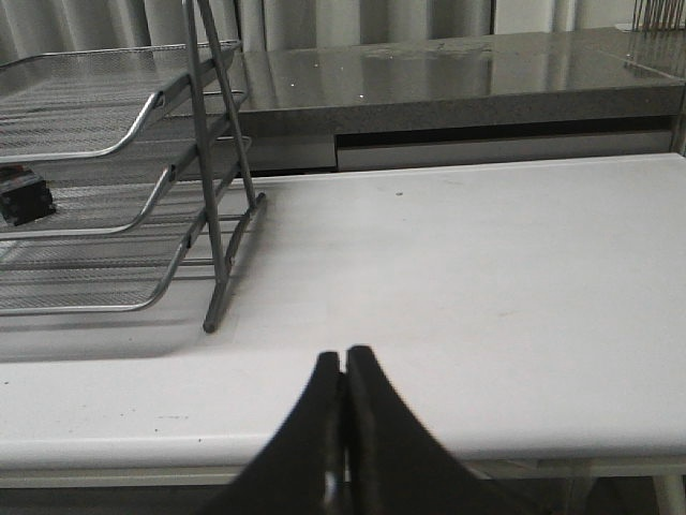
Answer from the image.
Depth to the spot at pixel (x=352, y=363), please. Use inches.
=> 4.1 inches
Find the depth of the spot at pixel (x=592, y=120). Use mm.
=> 713 millimetres
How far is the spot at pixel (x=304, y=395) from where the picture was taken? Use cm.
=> 9.1 centimetres
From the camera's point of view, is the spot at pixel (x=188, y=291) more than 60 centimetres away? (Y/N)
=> N
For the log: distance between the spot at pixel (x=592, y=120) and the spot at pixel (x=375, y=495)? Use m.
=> 0.756 metres
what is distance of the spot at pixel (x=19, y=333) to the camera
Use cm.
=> 45.2 centimetres
